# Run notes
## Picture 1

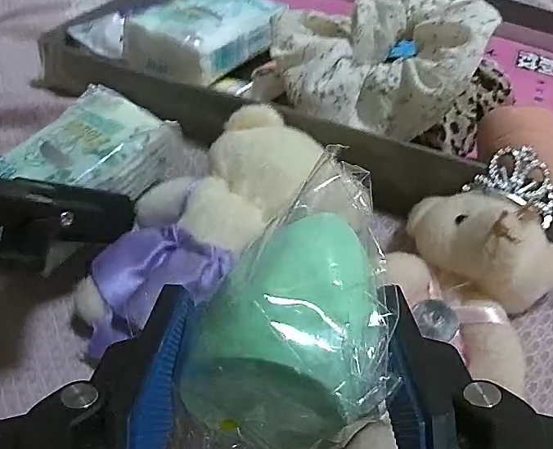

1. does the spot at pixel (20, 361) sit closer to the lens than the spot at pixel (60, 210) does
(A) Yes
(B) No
B
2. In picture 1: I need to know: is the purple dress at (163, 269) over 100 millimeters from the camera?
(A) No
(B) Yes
B
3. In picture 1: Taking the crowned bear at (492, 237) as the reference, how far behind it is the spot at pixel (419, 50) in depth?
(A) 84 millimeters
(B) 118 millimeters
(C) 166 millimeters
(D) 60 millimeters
D
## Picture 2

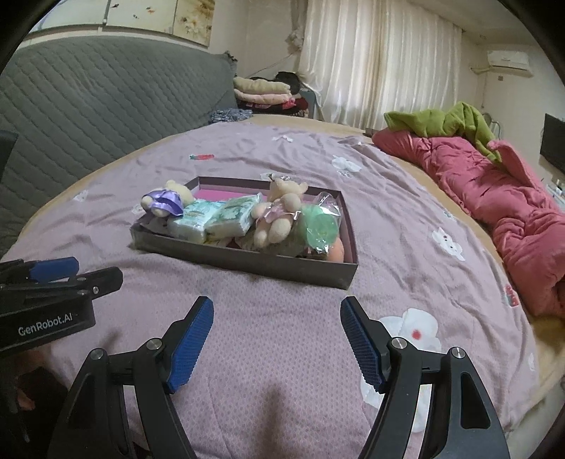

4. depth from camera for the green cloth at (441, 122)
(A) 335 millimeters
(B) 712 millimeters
B
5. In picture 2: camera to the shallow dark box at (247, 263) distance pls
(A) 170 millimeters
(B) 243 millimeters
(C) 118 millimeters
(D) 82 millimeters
B
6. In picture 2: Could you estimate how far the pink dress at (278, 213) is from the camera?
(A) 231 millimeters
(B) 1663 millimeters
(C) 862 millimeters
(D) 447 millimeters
A
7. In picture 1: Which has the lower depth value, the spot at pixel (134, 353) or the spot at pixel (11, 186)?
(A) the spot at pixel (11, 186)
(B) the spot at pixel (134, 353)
B
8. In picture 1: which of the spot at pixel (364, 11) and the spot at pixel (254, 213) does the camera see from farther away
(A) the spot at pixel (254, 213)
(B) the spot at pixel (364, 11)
B
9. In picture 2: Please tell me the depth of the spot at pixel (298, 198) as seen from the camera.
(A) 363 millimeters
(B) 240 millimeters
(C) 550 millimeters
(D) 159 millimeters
B
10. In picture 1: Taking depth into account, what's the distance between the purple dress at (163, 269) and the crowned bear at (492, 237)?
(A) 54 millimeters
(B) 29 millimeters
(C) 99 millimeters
C
